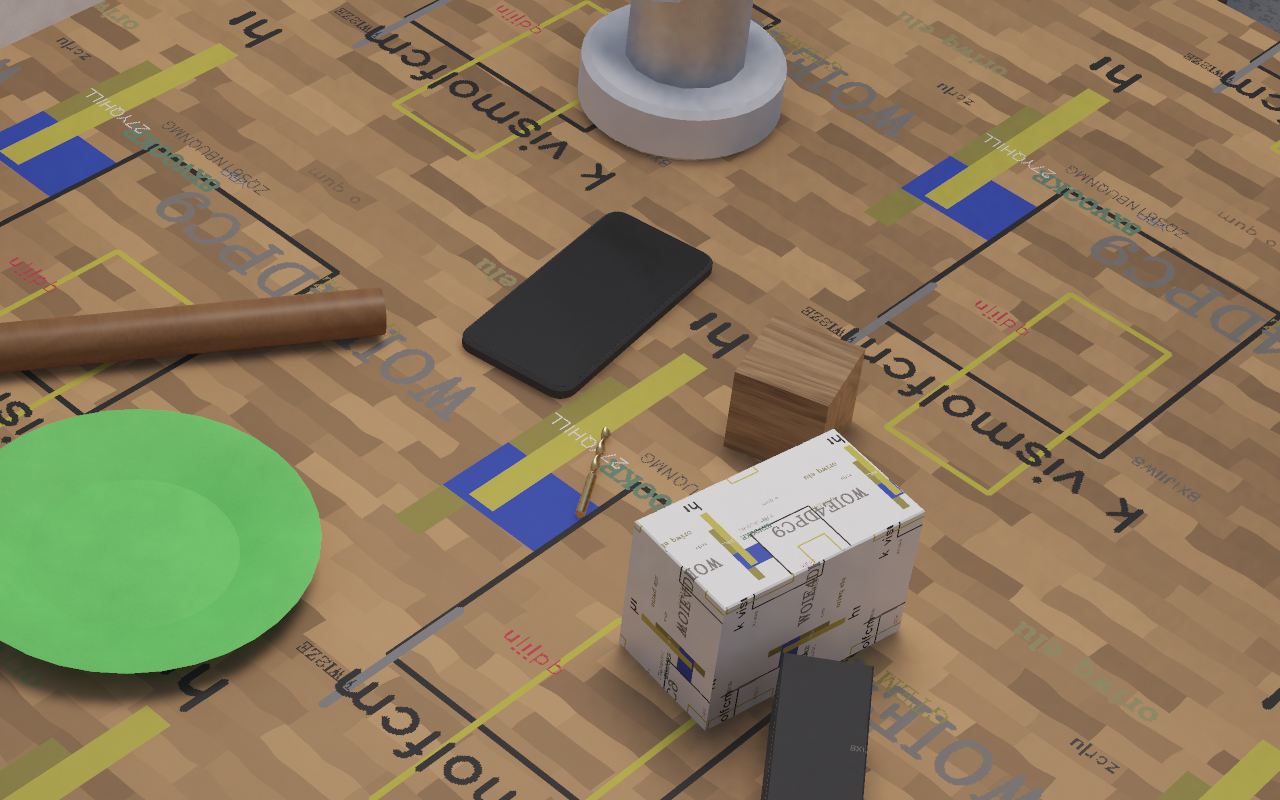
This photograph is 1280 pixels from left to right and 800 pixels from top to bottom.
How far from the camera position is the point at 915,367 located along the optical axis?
1.54 meters

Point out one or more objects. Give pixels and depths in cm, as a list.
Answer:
- plate (148, 540): 138.2 cm
- cube (791, 389): 143.6 cm

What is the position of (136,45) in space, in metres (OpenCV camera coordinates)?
(-0.291, -0.205, 1.684)

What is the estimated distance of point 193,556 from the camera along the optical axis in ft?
4.52

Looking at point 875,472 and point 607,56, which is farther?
point 607,56

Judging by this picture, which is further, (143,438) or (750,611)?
(143,438)

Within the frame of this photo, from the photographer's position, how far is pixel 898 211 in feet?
5.36

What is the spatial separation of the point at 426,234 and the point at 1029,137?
369 mm

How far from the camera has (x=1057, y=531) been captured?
145.2 cm

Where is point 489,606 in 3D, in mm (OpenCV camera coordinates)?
(-71, 98, 1377)

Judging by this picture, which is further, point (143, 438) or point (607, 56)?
point (607, 56)

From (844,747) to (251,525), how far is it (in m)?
0.32

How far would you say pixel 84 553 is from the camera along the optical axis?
1372mm

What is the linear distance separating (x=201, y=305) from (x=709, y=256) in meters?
0.28

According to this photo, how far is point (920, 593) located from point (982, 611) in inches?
1.22

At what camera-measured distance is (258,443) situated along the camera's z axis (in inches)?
55.99

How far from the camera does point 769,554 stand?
4.281 feet

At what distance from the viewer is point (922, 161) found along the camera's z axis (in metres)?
1.67
